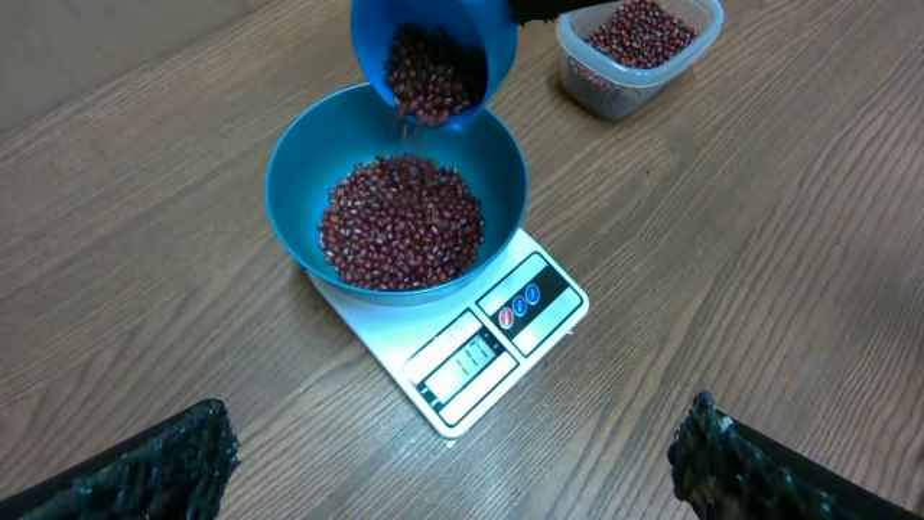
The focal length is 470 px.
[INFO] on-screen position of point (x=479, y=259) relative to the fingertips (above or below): above
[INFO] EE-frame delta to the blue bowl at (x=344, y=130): left: 89 millimeters, up: 6 millimeters, forward: 284 millimeters
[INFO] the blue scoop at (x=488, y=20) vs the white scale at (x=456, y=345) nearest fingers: the blue scoop
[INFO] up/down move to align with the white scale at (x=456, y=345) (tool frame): down: 131 millimeters
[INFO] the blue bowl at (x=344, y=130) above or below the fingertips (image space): above
